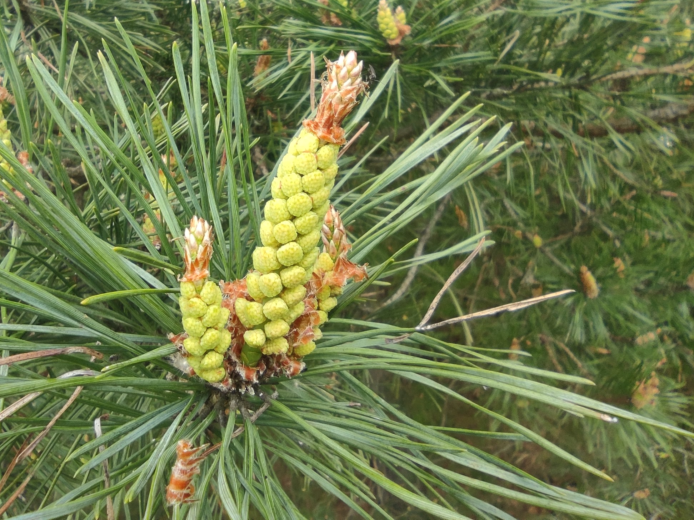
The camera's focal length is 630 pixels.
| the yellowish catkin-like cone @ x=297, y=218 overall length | 5.9 cm |
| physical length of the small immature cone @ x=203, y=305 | 3.1 cm |
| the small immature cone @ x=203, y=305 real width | 0.9 cm |
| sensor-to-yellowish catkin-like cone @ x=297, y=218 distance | 11.4 cm |
